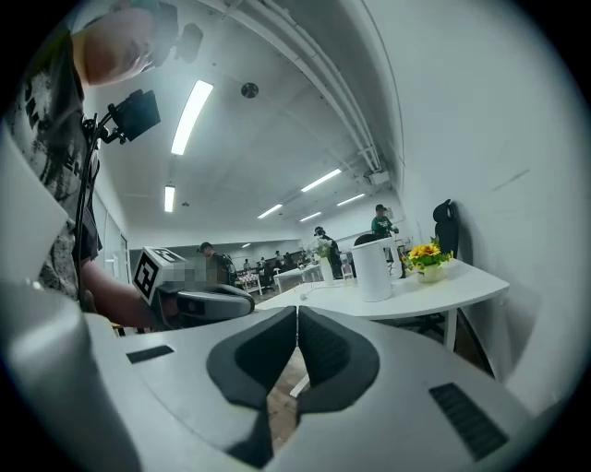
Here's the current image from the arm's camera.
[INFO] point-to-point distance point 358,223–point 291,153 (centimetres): 405
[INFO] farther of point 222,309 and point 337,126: point 337,126
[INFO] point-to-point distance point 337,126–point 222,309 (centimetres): 379
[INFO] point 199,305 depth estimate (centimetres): 15
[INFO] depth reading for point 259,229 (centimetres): 581
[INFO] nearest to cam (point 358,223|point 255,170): point 255,170
